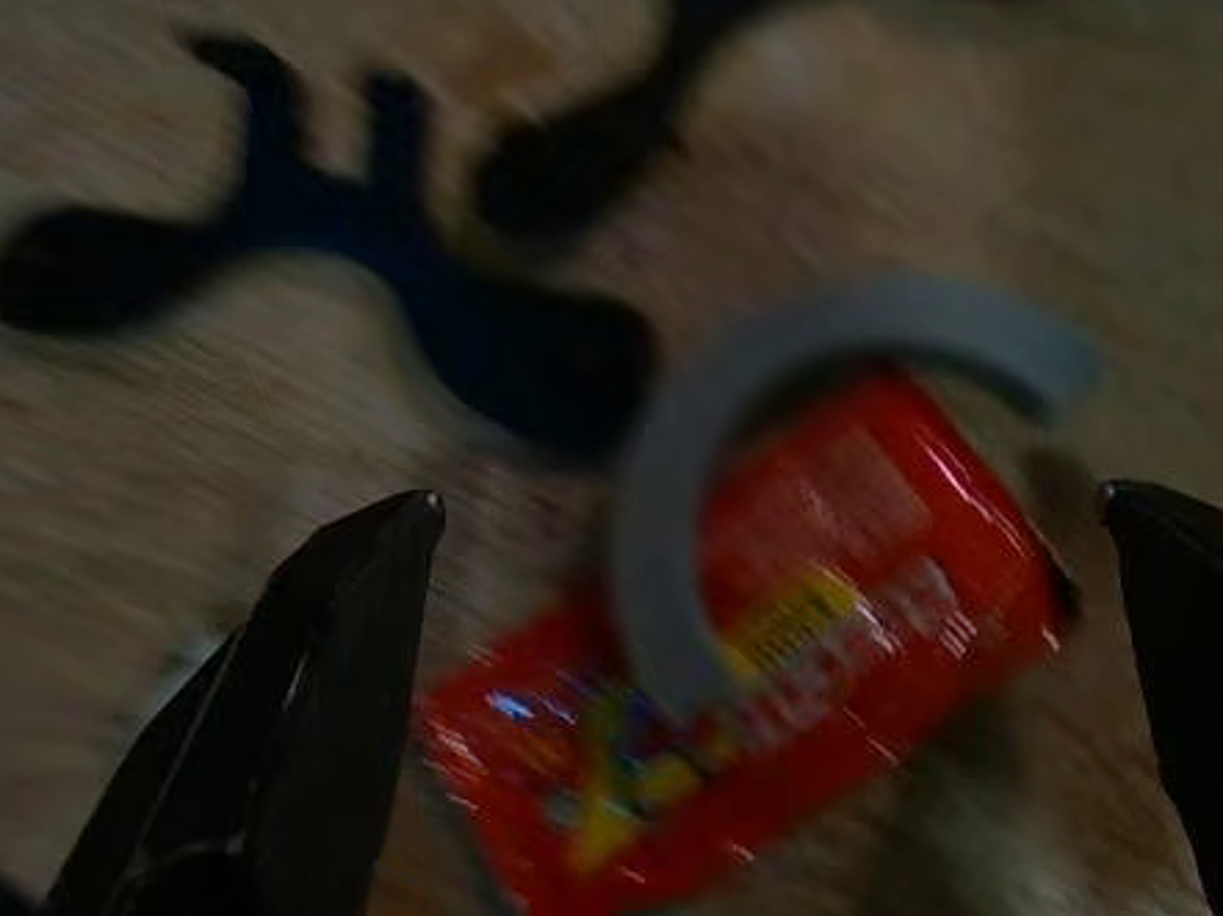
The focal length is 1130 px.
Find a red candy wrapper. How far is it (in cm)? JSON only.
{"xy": [884, 585], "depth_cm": 10.8}
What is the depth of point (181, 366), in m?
0.143
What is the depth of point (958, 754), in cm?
11.4
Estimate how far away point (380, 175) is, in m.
0.147
